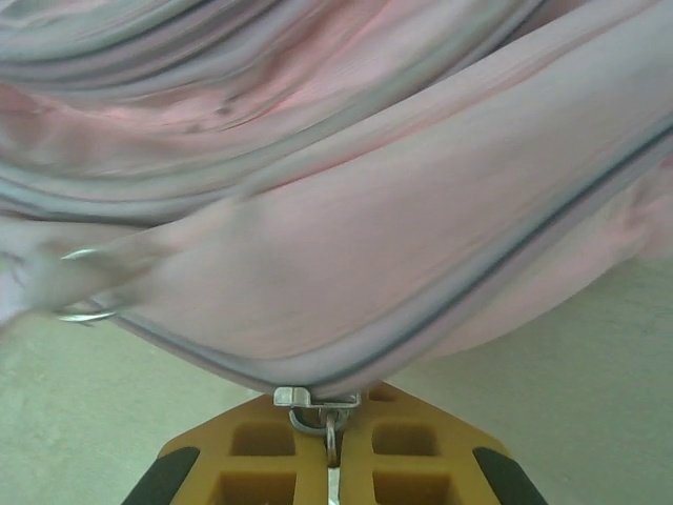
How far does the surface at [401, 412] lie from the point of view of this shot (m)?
0.075
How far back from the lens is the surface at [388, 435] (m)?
0.072
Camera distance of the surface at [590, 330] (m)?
0.139
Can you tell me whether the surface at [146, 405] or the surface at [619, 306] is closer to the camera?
surface at [619, 306]
